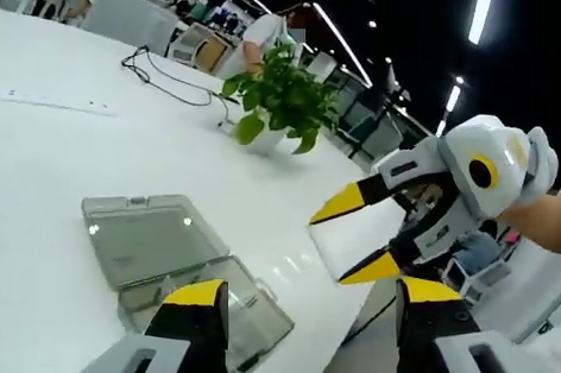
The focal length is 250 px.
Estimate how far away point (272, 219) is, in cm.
50.8
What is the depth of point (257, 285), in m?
0.27
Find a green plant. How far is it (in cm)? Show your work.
Position in the image: (284, 90)
Endpoints: (239, 142), (310, 75)
Apparent span = √((310 - 239)² + (142 - 75)²) = 98 px
True span ≈ 27.4 cm
Depth = focal length × true span / apparent span = 250 × 27.4 / 98 = 69.9 cm
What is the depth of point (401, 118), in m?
5.07
